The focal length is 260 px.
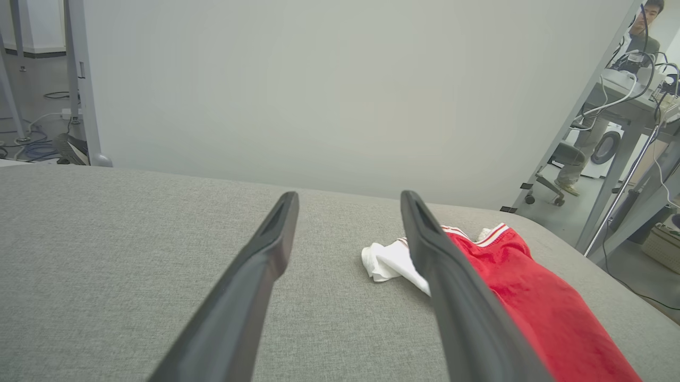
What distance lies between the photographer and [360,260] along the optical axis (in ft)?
1.069

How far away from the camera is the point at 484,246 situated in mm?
398

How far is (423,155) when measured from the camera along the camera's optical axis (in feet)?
2.379

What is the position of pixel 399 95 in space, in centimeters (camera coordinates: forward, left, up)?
(63.7, -14.8, 21.3)

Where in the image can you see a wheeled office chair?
[563,156]

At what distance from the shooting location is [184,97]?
0.583 meters

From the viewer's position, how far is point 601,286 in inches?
17.11

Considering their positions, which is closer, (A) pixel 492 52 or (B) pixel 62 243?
(B) pixel 62 243

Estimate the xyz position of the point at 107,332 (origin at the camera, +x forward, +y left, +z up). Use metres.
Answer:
(0.188, 0.177, -0.116)

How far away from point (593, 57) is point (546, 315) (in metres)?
0.733

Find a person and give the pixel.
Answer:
(645, 42)

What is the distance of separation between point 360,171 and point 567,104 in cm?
60.6

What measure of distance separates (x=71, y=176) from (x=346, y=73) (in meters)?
0.526

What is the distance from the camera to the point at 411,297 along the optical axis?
29.3cm

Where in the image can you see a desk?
(626,106)

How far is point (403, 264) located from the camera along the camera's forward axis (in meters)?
0.299

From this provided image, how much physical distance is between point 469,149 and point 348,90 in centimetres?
38.8

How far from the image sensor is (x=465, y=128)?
70.1 centimetres

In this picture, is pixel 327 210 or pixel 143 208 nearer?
pixel 143 208

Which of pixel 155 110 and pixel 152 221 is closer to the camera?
pixel 152 221
